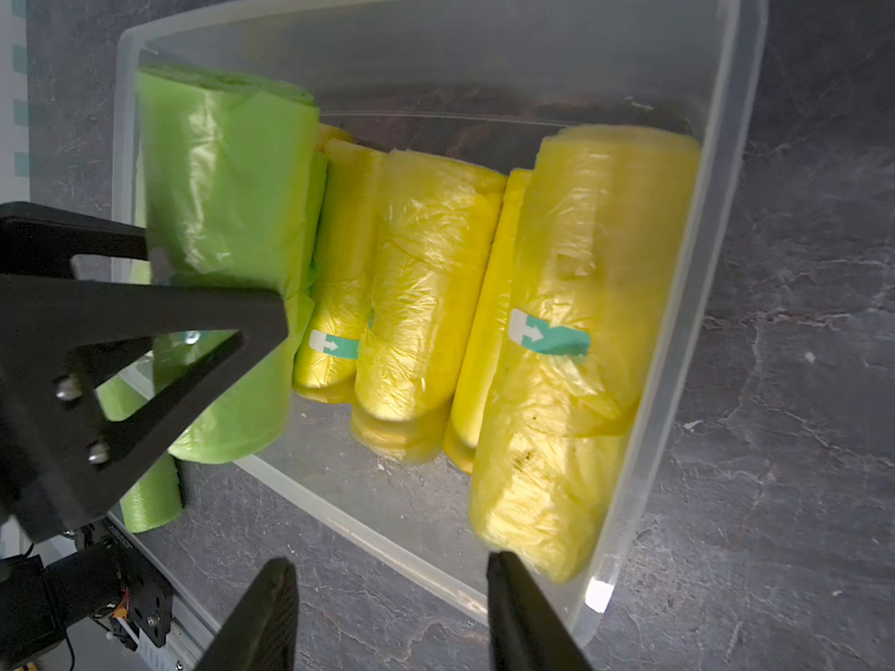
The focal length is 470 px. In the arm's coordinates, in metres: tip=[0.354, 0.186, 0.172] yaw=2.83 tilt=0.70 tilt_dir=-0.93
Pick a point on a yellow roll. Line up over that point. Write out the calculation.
Yellow roll: pixel (493, 300)
Where the gripper would land: (521, 470)
Offset right in the image ≈ -0.028 m
Offset up in the image ≈ 0.052 m
Image right, in the arm's axes = (cos(yaw), sin(yaw)) = (cos(2.83), sin(2.83)) = (-0.952, 0.307)
Image up, in the arm's axes = (-sin(yaw), cos(yaw)) = (-0.307, -0.952)
Move = offset right × image right + offset up × image up = -0.028 × (-0.952, 0.307) + 0.052 × (-0.307, -0.952) = (0.011, -0.058) m
New position = tip + move = (0.354, 0.186) + (0.011, -0.058) = (0.365, 0.128) m
Length of the move = √(0.011² + (-0.058)²) = 0.059 m
Lined up to begin with (within 0.02 m)? 0.059 ≥ 0.02, so no
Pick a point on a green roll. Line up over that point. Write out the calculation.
Green roll: pixel (227, 127)
Where the gripper would land: (521, 470)
Offset right in the image ≈ -0.068 m
Offset up in the image ≈ 0.099 m
Image right, in the arm's axes = (cos(yaw), sin(yaw)) = (cos(2.83), sin(2.83)) = (-0.952, 0.307)
Image up, in the arm's axes = (-sin(yaw), cos(yaw)) = (-0.307, -0.952)
Move = offset right × image right + offset up × image up = -0.068 × (-0.952, 0.307) + 0.099 × (-0.307, -0.952) = (0.034, -0.115) m
New position = tip + move = (0.354, 0.186) + (0.034, -0.115) = (0.388, 0.071) m
Length of the move = √(0.034² + (-0.115)²) = 0.120 m
Lined up to begin with (within 0.02 m)? 0.120 ≥ 0.02, so no
